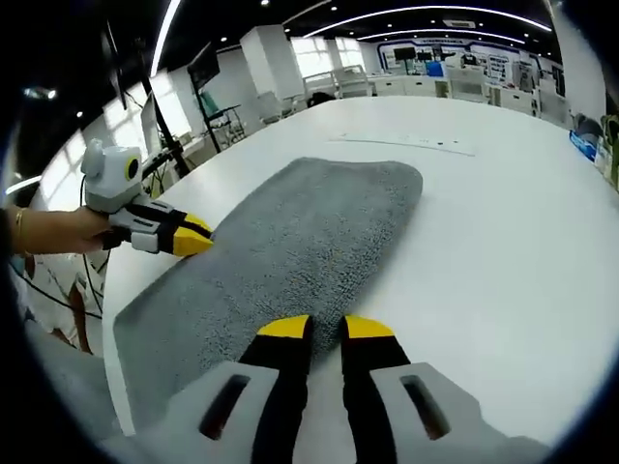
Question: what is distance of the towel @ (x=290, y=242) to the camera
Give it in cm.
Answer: Approx. 16.5 cm.

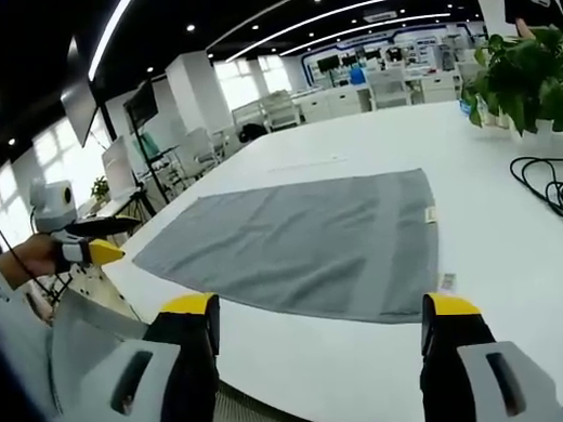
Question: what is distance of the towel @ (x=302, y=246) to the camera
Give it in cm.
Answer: Approx. 36.5 cm.

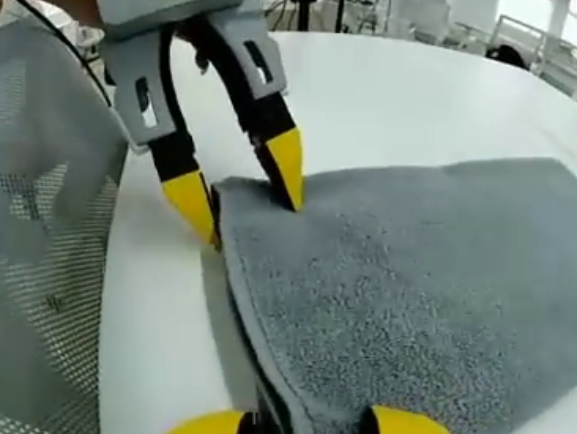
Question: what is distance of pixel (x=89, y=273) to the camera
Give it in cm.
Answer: Approx. 16.1 cm.

